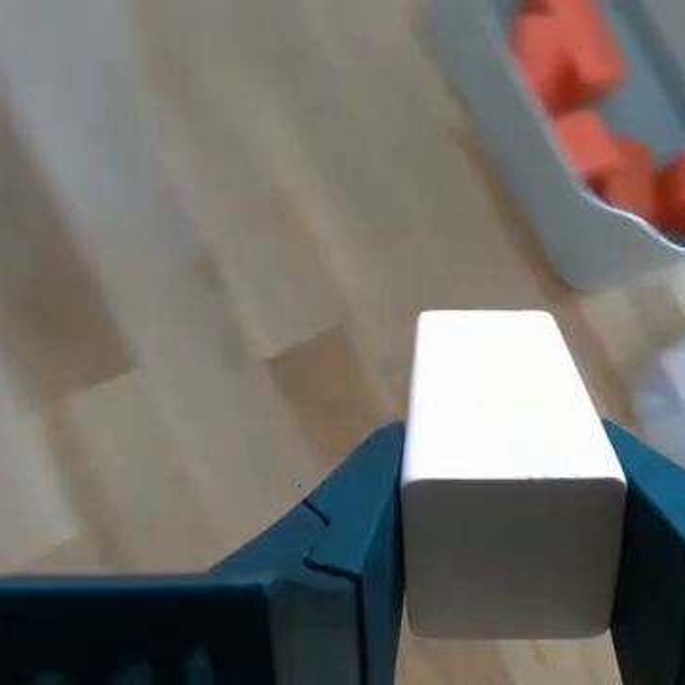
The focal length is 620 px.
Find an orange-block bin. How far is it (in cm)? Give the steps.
Pixel: (585, 139)
Opposite edges: (568, 115), (606, 174)
Size in the image = √((606 − 568)² + (174 − 115)²) = 70 px
Actual size ≈ 3.4 cm
Depth = focal length × actual size ÷ size in the image = 620 × 3.4 ÷ 70 = 30.1 cm
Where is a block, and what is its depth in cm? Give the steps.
Pixel: (512, 478)
Opposite edges: (402, 475), (623, 475)
Size in the image = 623 − 402 = 221 px
Actual size ≈ 2.9 cm
Depth = focal length × actual size ÷ size in the image = 620 × 2.9 ÷ 221 = 8.1 cm
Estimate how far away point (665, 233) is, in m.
0.325
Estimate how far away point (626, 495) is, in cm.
8.0
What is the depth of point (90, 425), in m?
0.239
